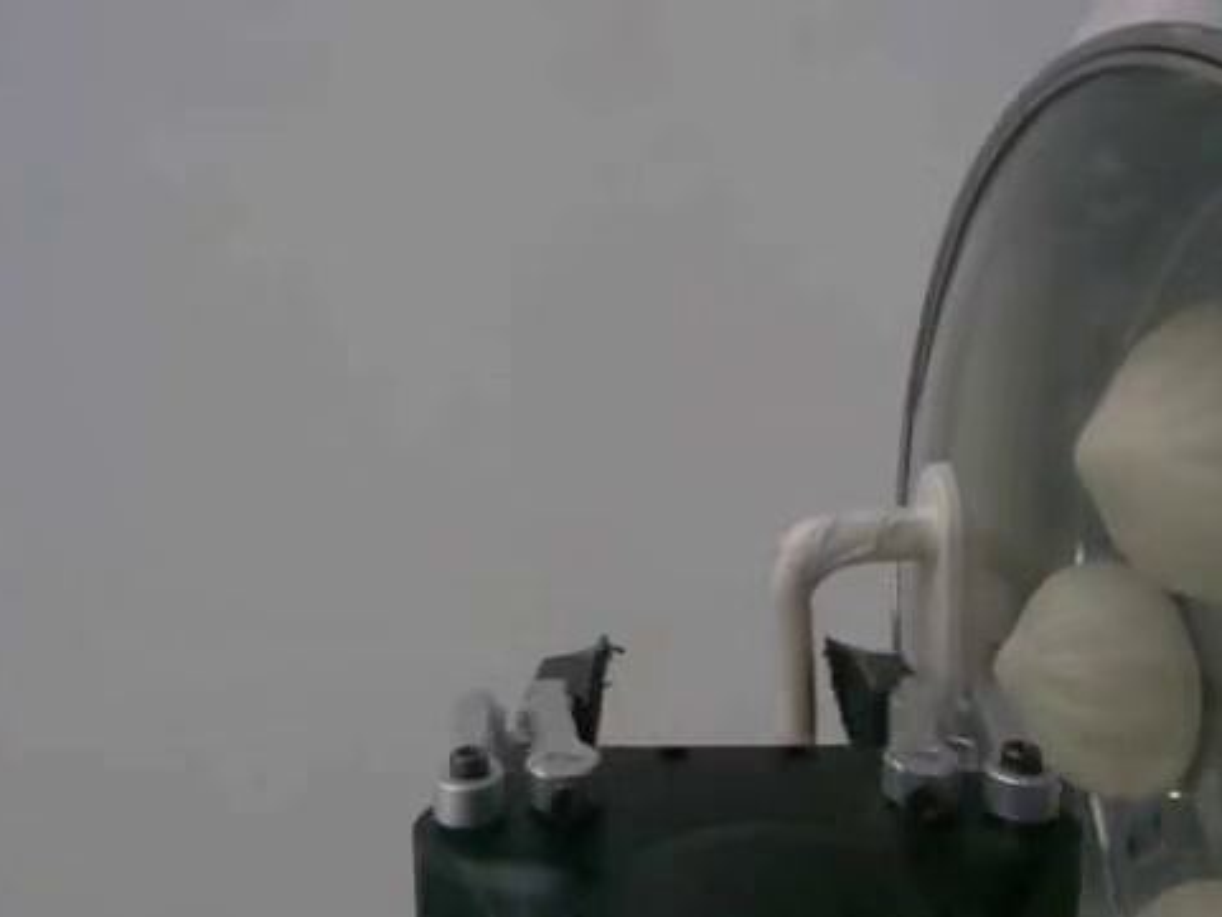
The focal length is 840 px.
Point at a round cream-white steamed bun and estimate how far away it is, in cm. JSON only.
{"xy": [1093, 664], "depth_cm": 24.8}
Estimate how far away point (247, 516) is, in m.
0.55
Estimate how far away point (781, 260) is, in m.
0.57
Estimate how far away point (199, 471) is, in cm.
54.7
